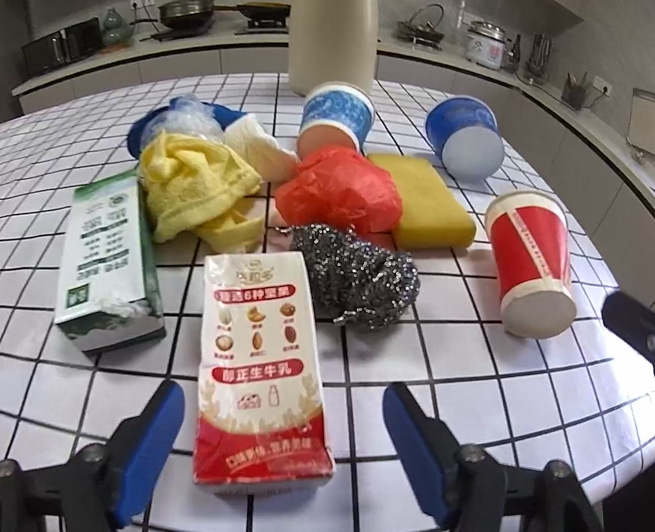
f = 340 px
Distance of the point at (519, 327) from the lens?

About 17.9 centimetres.

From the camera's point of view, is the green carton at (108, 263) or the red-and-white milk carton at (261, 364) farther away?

The green carton.

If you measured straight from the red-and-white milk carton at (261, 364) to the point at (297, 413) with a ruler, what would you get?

About 2.5 centimetres.

